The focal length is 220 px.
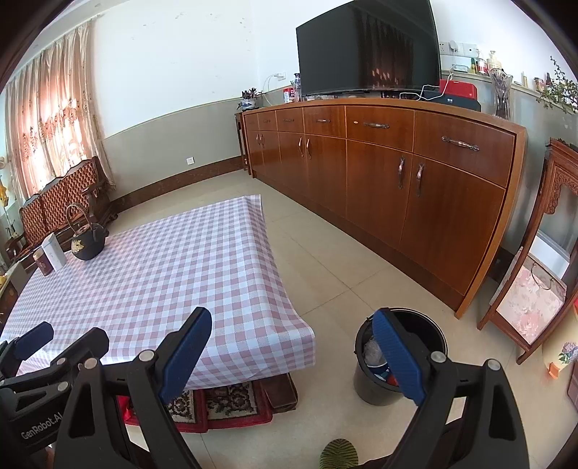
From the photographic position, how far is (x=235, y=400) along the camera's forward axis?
19.52 inches

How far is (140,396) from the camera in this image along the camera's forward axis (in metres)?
0.047

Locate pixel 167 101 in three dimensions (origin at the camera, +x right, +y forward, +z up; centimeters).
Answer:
(-148.0, 190.9, 176.6)

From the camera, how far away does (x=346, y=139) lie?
96.9 cm

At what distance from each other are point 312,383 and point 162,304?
0.524 meters

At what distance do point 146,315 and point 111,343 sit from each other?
93mm

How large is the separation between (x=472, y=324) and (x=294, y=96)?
6.823 feet

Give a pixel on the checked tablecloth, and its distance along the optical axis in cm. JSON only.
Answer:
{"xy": [162, 275], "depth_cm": 41.2}

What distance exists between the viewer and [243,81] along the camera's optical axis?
2.215 m

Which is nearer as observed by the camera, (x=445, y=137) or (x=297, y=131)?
(x=445, y=137)

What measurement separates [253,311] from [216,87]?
2.903 meters

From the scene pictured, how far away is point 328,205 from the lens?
52.95 inches

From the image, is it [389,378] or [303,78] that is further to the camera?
[303,78]

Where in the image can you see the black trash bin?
(374,386)

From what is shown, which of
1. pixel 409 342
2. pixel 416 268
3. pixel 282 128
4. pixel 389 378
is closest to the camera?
pixel 409 342

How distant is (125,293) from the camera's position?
0.372 meters

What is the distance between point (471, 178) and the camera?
51.2 centimetres

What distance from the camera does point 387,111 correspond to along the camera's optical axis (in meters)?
0.697

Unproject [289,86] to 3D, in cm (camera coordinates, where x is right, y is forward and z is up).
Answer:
(-2.3, 178.8, 163.0)
